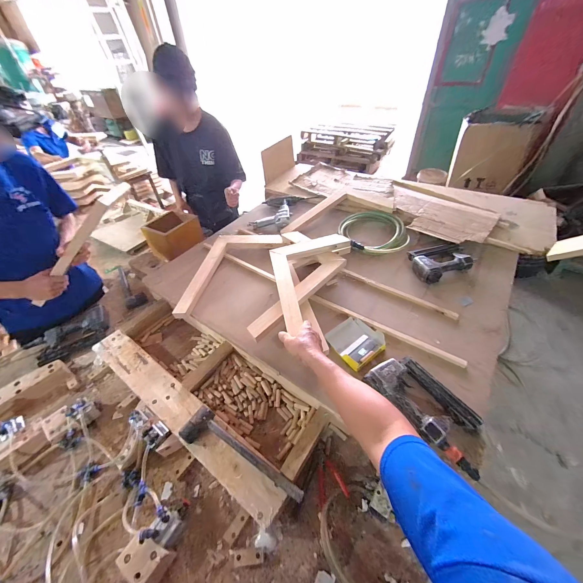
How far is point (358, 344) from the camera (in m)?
0.76
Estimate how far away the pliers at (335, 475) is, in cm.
64.8
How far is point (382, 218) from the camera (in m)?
1.10
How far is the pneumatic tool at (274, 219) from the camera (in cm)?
130.4
